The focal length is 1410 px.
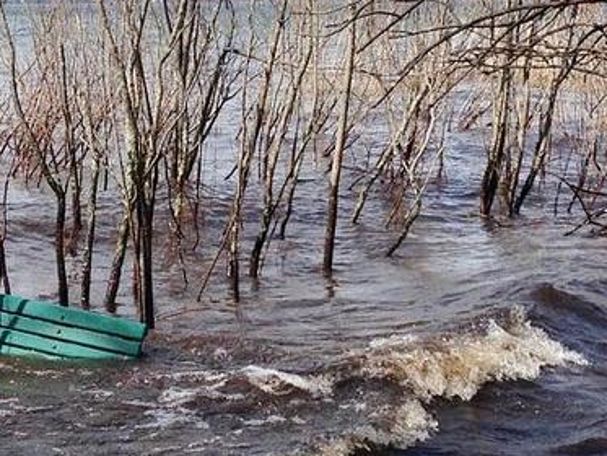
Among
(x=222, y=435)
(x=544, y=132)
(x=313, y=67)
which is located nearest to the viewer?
(x=222, y=435)

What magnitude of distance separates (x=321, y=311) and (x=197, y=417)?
3603 millimetres

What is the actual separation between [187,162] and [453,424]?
496cm

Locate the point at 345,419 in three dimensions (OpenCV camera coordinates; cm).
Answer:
(26, 118, 882)

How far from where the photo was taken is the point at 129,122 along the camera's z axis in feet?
32.7

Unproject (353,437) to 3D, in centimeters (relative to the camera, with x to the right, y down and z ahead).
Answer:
(29, 120, 821)

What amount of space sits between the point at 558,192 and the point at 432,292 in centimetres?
656

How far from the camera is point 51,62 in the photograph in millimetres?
14188

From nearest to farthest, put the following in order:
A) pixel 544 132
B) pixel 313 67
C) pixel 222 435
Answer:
pixel 222 435 → pixel 313 67 → pixel 544 132

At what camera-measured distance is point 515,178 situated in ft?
59.6

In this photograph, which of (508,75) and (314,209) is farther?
(314,209)

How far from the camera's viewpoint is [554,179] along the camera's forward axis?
71.6ft

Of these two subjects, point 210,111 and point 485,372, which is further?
point 210,111

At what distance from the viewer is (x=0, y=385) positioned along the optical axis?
923 cm

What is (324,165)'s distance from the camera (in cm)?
2315

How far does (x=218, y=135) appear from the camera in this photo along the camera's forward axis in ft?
88.3

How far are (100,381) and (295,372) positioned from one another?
54.5 inches

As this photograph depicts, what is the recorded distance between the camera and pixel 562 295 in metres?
12.6

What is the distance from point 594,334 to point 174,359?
3.48 meters

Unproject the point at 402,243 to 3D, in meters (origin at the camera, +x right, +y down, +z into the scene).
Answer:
(1.07, 0.18, 15.92)

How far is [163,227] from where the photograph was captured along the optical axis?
54.4 ft

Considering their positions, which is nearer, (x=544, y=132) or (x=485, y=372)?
(x=485, y=372)

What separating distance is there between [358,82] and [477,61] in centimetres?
1602
